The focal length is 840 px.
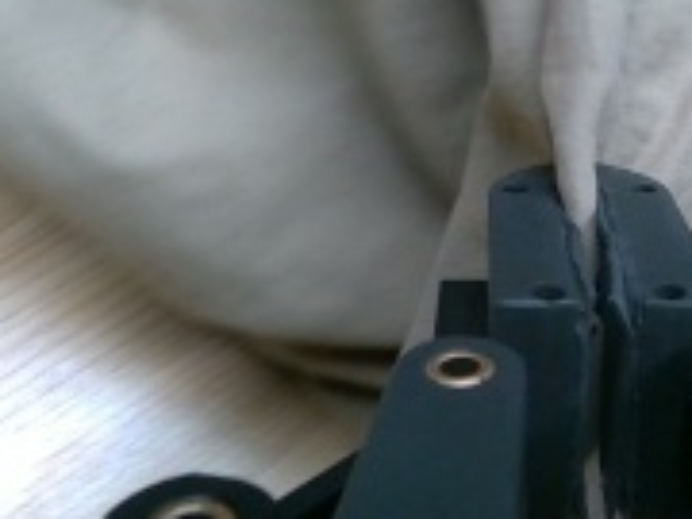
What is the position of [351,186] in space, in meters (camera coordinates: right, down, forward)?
(0.002, -0.015, 0.166)

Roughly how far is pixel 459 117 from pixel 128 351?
76 millimetres

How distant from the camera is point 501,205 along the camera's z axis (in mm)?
98

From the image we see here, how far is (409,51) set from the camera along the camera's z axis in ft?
0.523

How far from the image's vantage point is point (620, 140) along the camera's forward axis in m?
0.126

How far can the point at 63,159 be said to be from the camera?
172mm

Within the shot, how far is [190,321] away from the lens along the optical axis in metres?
0.171

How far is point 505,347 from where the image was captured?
73 mm

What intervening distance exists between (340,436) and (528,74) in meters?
0.079

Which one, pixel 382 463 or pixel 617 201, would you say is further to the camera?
pixel 617 201

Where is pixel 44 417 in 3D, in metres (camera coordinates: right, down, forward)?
(-0.052, 0.027, 0.160)

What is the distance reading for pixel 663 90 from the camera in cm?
13.2

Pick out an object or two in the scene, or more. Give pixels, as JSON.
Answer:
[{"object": "beige trousers", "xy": [251, 17]}]

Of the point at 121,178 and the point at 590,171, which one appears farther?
the point at 121,178

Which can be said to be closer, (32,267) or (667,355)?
(667,355)

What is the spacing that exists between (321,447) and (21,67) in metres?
0.097

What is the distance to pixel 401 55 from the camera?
0.160m
